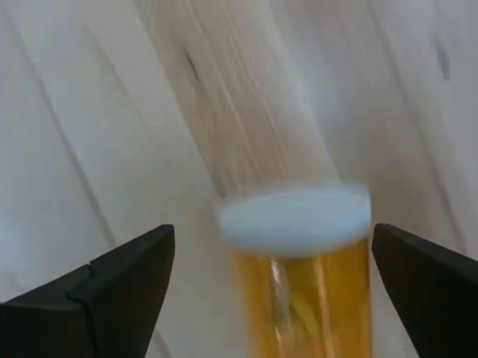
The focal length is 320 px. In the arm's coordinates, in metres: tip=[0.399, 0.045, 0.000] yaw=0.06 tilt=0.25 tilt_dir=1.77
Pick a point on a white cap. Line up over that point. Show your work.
White cap: at (304, 222)
Where the gripper would land: (275, 233)
Offset right in the image ≈ 0.010 m
Offset up in the image ≈ 0.003 m
Image right, in the arm's axes = (cos(yaw), sin(yaw)) = (cos(0.06), sin(0.06)) = (0.998, 0.060)
Image up, in the arm's axes = (-sin(yaw), cos(yaw)) = (-0.060, 0.998)
Move = offset right * image right + offset up * image up = 0.010 * (0.998, 0.060) + 0.003 * (-0.060, 0.998) = (0.010, 0.004) m
New position = tip + move = (0.399, 0.045) + (0.010, 0.004) = (0.409, 0.049) m
Distance to move = sqrt(0.010^2 + 0.004^2) = 0.011 m
Already lined up (within 0.02 m)? 0.011 < 0.02, so yes
